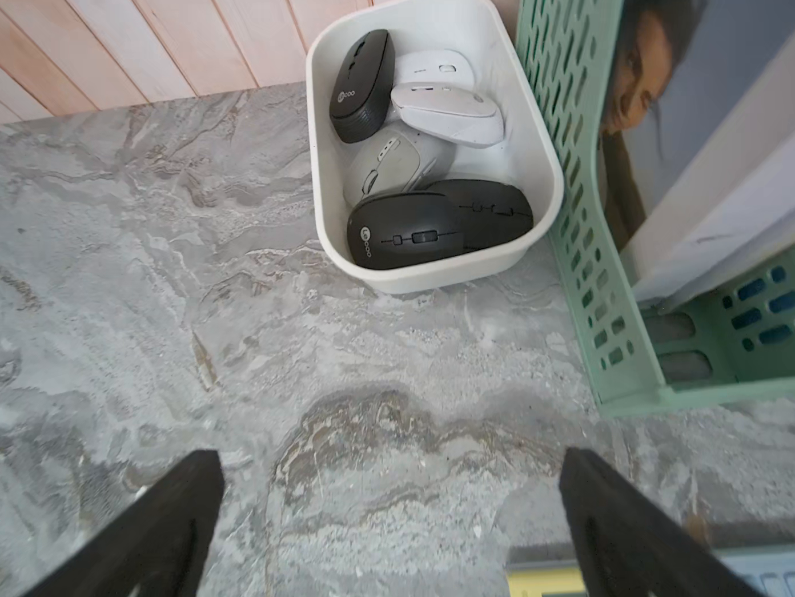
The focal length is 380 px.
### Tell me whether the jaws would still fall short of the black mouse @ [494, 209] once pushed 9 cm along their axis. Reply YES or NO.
YES

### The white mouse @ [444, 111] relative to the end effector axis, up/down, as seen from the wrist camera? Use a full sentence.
In the eye-in-hand camera, the up/down gap between the gripper's aim and the white mouse @ [444, 111] is 4.5 cm up.

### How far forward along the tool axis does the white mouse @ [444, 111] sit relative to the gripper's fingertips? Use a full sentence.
The fingertips would draw level with the white mouse @ [444, 111] after a forward move of 25.2 cm.

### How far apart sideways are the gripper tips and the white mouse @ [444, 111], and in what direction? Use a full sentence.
Lining my fingers up with the white mouse @ [444, 111] takes a sideways move of 3.7 cm right.

